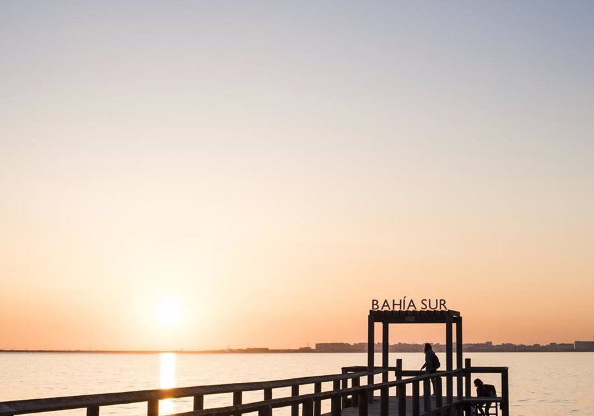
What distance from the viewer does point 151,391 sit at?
995 centimetres

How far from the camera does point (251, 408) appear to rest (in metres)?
9.57

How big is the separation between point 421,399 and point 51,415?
3881 cm

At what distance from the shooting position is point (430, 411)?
20.2 metres

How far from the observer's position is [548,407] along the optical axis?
70.3m

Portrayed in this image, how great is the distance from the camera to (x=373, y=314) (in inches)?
1002

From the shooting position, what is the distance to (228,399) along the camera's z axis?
251ft

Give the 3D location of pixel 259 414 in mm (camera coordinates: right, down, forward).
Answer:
(-405, 2233, 10113)

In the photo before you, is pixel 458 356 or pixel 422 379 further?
pixel 458 356

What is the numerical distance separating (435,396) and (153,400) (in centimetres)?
1318

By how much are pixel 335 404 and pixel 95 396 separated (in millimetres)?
5626

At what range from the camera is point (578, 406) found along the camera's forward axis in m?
71.8

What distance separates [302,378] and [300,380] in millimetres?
106

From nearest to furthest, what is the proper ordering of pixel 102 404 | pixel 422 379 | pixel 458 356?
1. pixel 102 404
2. pixel 422 379
3. pixel 458 356

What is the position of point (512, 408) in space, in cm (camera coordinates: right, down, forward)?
(1567, 1458, 6741)

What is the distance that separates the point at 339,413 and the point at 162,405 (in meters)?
67.9

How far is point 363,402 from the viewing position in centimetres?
1387

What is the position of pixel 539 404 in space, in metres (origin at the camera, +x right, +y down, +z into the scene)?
(19.07, 15.50, 73.02)

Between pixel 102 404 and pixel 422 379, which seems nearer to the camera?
pixel 102 404

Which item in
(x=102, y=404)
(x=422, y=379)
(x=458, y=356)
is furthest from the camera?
(x=458, y=356)

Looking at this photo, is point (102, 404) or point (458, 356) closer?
point (102, 404)

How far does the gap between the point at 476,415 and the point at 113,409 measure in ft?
147

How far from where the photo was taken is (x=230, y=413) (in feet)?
30.7
